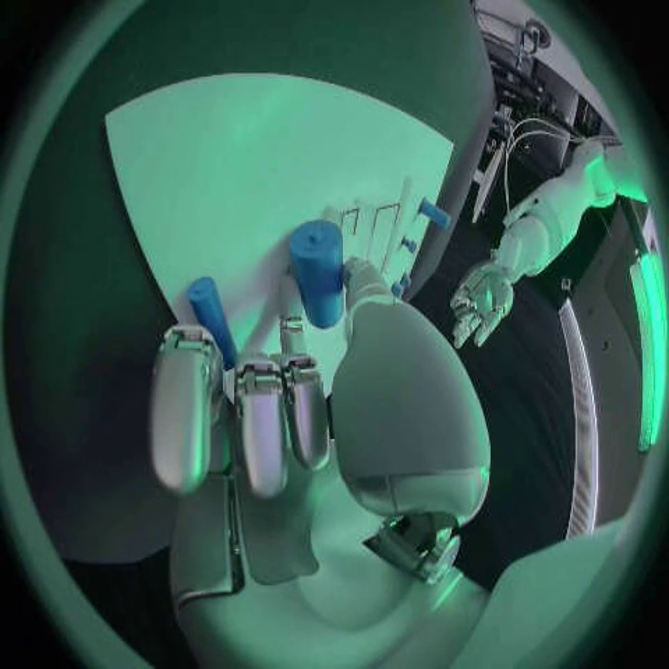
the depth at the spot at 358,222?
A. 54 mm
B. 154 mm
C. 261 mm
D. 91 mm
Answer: B
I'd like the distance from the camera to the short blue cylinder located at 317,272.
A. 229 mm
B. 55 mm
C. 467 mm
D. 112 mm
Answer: D
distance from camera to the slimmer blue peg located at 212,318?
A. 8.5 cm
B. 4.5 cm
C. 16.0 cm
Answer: A
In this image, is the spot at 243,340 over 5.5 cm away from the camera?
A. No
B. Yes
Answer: B
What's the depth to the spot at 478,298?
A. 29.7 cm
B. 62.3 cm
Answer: A
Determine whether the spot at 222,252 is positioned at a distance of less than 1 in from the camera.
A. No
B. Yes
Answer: A
